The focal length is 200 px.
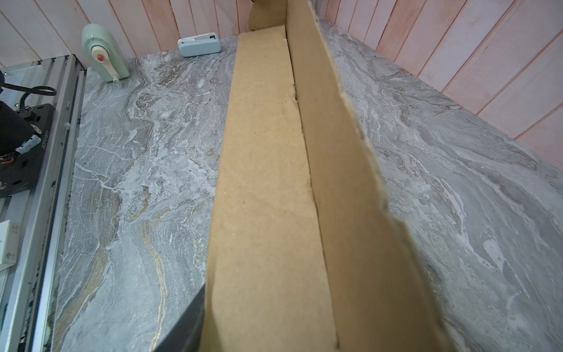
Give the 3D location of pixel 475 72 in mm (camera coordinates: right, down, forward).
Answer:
(395, -175, 374)

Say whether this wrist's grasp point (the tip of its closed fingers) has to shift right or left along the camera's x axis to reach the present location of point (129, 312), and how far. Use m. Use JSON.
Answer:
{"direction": "left", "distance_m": 0.145}

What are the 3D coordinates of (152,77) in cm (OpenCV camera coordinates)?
(-26.6, -20.5, 45.9)

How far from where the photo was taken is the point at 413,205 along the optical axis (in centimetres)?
27.8

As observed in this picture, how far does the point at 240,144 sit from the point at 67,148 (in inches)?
17.18

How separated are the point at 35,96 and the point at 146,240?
45.1cm

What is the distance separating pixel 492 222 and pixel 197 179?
414 millimetres

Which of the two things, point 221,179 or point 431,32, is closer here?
point 221,179

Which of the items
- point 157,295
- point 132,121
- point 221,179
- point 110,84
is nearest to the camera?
point 221,179

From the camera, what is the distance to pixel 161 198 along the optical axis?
28.5 centimetres

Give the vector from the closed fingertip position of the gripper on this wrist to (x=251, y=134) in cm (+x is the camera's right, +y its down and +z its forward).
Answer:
(-0.9, -7.1, 2.1)

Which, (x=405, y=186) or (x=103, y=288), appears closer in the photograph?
(x=103, y=288)

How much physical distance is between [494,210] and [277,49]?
35.7cm

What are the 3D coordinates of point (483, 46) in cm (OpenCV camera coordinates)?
(39.0, -21.1, 35.6)

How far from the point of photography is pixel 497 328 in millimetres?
203

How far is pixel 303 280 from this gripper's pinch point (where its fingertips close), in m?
0.034

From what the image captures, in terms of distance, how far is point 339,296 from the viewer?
60 millimetres

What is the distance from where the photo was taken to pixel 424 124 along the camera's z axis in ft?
1.217

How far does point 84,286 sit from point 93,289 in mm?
11

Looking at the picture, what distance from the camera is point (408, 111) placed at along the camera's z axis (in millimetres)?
391

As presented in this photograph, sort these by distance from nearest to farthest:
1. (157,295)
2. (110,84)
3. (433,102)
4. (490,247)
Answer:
1. (157,295)
2. (490,247)
3. (433,102)
4. (110,84)

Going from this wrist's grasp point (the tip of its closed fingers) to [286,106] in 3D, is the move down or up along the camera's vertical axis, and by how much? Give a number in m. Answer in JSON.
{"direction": "up", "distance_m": 0.090}

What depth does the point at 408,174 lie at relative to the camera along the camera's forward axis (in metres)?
0.307

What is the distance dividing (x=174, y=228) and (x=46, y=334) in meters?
0.147

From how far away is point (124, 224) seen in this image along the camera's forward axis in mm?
264

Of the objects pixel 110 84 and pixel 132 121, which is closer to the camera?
pixel 132 121

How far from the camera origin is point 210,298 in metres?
0.067
